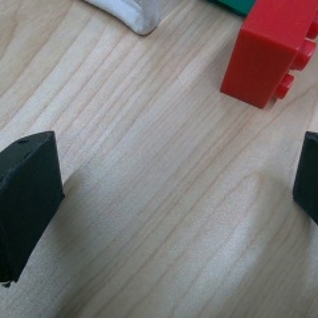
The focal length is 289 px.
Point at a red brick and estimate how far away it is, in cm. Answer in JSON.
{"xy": [269, 55], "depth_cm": 9.1}
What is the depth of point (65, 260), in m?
0.090
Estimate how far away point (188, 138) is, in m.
0.108
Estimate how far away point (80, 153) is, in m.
0.105
